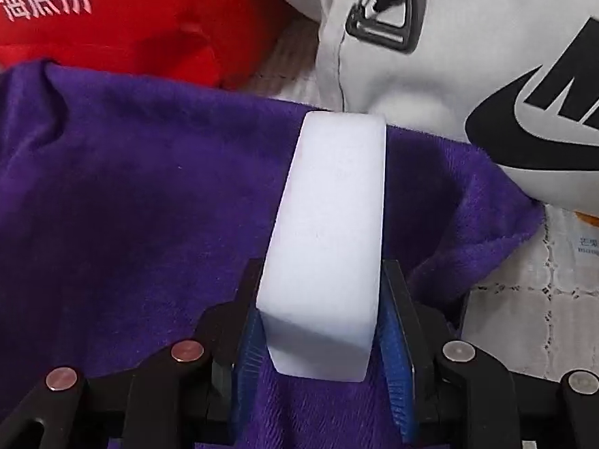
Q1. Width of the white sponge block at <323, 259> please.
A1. ~0.029 m

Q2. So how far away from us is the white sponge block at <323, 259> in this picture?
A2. ~0.104 m

